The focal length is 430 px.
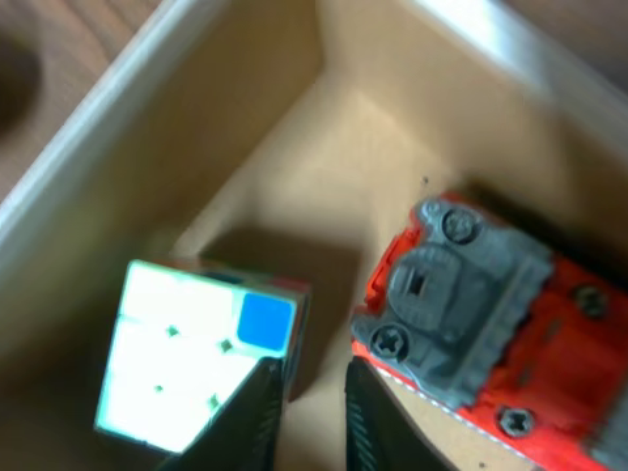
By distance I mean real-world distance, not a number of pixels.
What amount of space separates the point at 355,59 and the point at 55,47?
0.493ft

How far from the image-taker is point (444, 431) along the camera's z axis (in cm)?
18.1

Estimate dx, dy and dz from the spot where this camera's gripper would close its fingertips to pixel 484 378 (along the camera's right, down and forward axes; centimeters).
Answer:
(4.8, 0.5, 2.2)

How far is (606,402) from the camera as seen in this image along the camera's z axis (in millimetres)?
102

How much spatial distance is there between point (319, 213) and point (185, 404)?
3.69 inches

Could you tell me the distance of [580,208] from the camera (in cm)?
12.5

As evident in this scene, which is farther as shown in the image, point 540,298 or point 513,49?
point 540,298

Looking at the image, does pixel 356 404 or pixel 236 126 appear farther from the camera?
pixel 236 126

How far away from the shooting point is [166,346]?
13.6cm

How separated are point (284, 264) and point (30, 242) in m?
0.104

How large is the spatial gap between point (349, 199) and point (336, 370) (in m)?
0.075

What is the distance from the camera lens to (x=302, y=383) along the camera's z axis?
0.188 meters

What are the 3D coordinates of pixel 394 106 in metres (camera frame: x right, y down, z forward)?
(0.032, -0.051, 0.169)

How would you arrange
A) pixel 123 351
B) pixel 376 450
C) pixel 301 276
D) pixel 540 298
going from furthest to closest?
pixel 301 276, pixel 123 351, pixel 540 298, pixel 376 450

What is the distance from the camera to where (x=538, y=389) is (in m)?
0.112

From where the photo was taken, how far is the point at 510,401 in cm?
11.7

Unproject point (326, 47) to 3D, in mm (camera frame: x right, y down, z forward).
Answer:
(5, -73, 164)

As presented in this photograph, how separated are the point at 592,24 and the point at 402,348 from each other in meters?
0.162

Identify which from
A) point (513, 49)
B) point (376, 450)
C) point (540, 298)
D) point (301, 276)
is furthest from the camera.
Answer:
point (301, 276)

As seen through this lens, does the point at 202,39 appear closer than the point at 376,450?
No

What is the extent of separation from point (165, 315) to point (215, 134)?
0.203 feet

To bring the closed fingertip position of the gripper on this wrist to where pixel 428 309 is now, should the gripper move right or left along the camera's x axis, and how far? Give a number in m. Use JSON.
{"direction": "right", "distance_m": 0.034}

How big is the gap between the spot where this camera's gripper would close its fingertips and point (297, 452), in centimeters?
11.2

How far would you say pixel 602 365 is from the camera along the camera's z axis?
107mm

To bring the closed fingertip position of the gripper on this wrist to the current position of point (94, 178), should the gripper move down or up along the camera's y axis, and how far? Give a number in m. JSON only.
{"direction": "up", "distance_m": 0.049}

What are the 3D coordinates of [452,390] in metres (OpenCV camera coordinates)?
(0.039, 0.043, 0.119)

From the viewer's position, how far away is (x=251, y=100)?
14.6 centimetres
